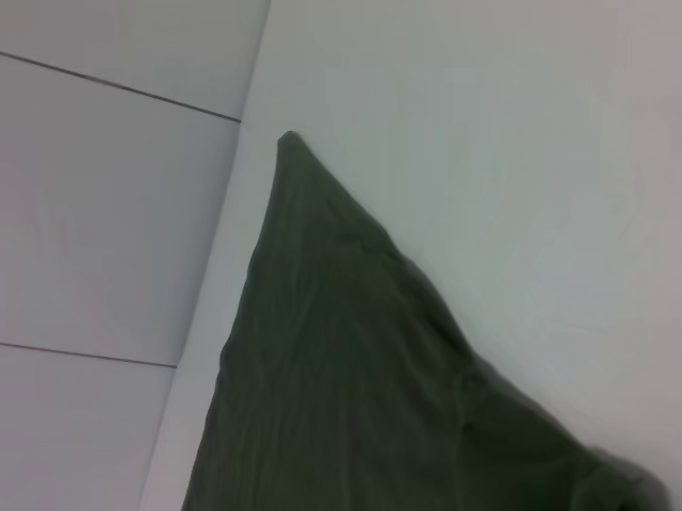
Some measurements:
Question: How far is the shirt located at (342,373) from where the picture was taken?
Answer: 40.8 centimeters

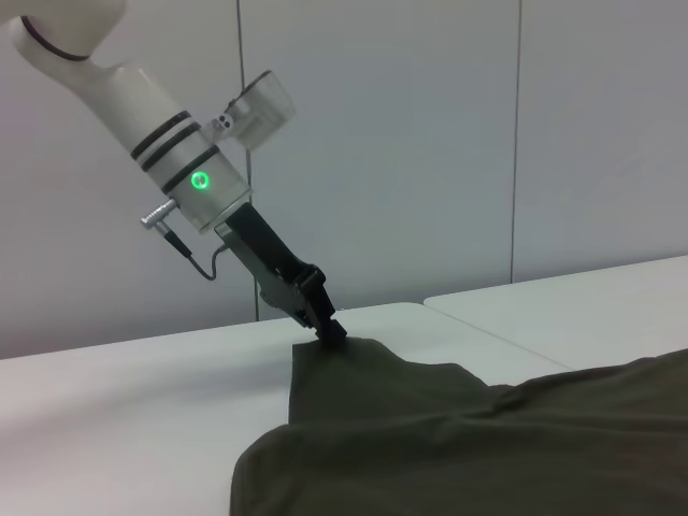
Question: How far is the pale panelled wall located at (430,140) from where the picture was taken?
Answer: 91.5 centimeters

